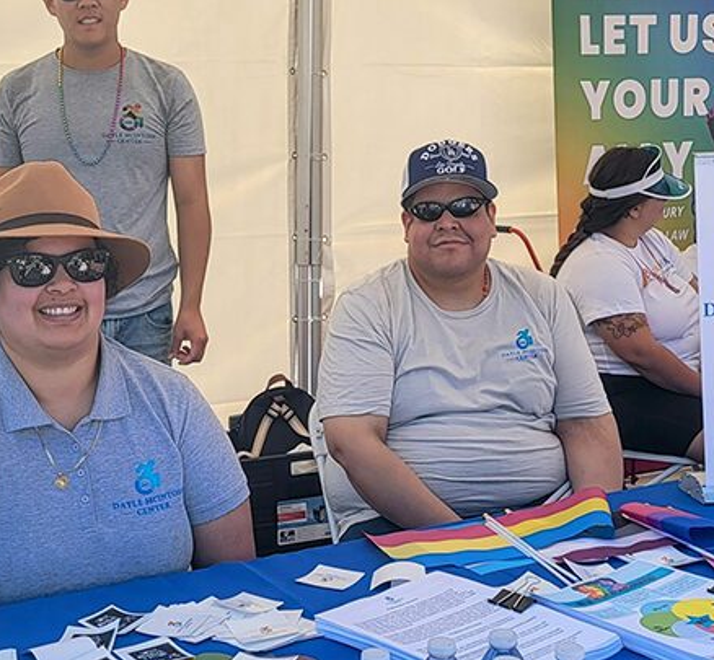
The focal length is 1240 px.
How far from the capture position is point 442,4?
499 cm

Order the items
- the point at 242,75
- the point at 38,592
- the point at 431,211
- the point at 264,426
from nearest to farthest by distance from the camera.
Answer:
the point at 38,592
the point at 431,211
the point at 264,426
the point at 242,75

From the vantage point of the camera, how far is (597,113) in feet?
17.8

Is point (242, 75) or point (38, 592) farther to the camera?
point (242, 75)

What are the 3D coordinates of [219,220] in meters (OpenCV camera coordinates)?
(-0.51, -0.40, 4.62)

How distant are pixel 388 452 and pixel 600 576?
2.71 ft

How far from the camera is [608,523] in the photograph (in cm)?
199

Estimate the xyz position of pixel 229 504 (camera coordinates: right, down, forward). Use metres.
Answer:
(-0.21, 0.29, 2.03)

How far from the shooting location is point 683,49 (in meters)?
5.75

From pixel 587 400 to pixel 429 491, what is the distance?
44 cm

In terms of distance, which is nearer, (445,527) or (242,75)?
(445,527)

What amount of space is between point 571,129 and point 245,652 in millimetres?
4193

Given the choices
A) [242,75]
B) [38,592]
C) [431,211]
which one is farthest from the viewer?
[242,75]

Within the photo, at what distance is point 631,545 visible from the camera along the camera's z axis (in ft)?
6.33

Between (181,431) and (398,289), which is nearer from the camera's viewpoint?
(181,431)

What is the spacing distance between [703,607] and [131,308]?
2195 millimetres

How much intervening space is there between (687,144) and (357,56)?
1.82 meters

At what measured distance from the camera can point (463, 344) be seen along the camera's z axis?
266 centimetres

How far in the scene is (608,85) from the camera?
5.47 metres

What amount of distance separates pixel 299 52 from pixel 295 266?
79 cm

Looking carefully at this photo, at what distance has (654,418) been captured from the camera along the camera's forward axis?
3597mm

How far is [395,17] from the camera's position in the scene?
485cm

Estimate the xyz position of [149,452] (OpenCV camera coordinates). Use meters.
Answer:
(-0.33, 0.19, 1.95)
